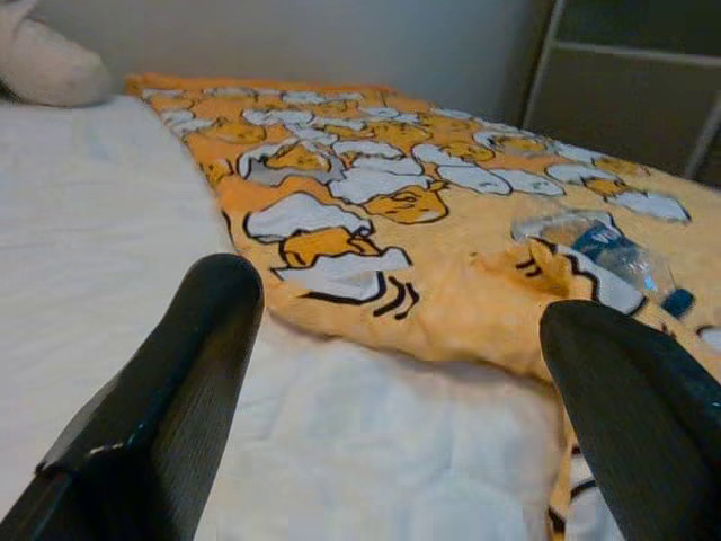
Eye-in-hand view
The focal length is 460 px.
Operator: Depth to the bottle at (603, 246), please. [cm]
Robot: 45.5
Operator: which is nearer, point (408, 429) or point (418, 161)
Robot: point (408, 429)
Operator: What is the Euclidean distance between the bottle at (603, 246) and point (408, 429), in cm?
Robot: 29.0
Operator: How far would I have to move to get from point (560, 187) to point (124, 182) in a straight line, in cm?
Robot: 65.2
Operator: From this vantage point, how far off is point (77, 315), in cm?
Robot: 36.5
